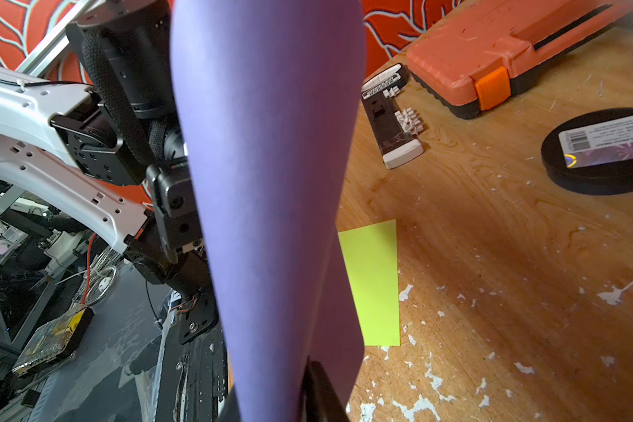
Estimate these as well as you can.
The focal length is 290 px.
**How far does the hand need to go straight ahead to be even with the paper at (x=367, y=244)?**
Something like 9.6 in.

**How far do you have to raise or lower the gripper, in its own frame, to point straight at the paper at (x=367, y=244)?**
It's 4.1 in down.

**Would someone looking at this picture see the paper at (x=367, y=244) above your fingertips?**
Yes.

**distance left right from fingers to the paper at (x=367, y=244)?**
Something like 4.2 in right.

